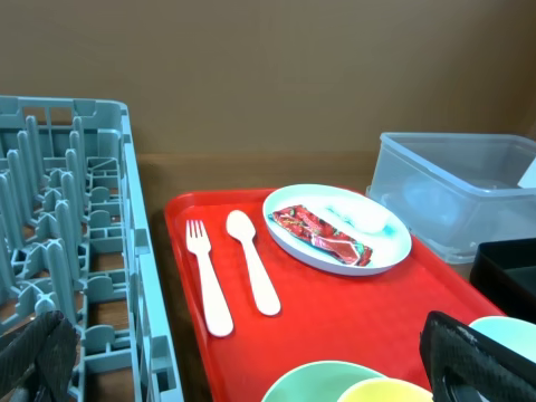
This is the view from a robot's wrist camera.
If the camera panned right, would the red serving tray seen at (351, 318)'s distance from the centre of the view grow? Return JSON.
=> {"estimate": "no"}
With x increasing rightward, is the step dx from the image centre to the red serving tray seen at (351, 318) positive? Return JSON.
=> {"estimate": "yes"}
